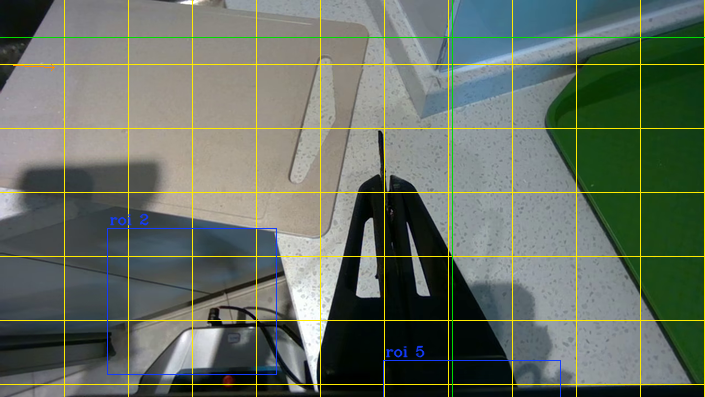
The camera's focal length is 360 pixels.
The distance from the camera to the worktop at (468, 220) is 32.3 centimeters.
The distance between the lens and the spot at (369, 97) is 36.7 centimeters.
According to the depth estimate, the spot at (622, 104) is 36.6 centimeters from the camera.
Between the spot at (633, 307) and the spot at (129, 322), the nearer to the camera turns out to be the spot at (633, 307).
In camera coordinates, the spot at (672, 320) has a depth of 29.5 centimeters.
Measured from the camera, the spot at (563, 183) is 33.8 centimeters away.
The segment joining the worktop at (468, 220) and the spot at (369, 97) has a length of 15.9 centimeters.
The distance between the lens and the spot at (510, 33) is 30.8 centimeters.
